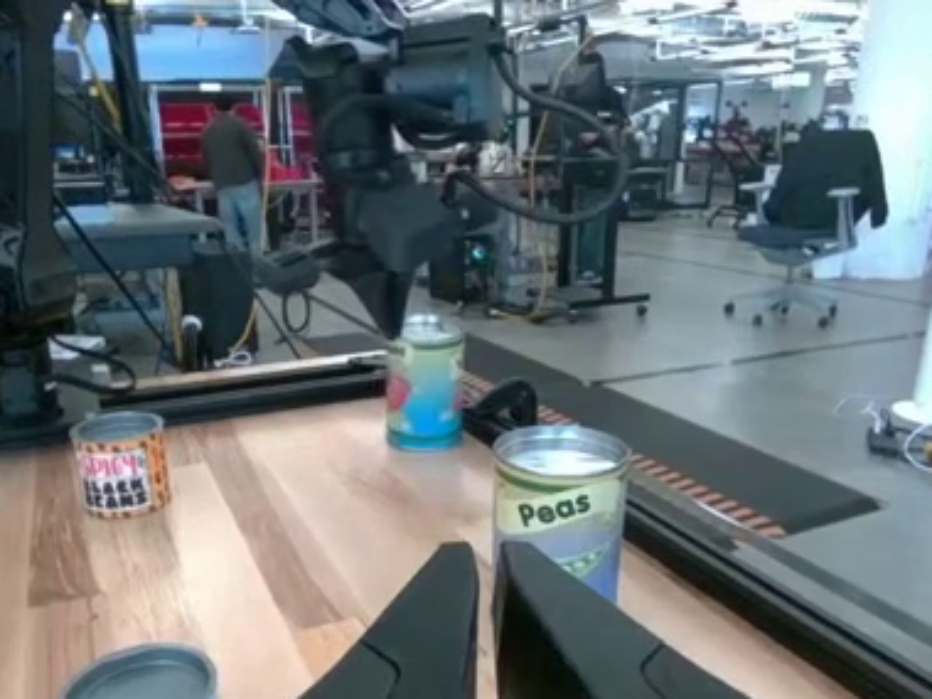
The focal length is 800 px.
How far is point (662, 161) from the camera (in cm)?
490.9
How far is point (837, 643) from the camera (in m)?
0.385
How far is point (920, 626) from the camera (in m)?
1.844
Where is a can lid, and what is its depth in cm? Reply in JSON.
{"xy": [561, 451], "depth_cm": 39.7}
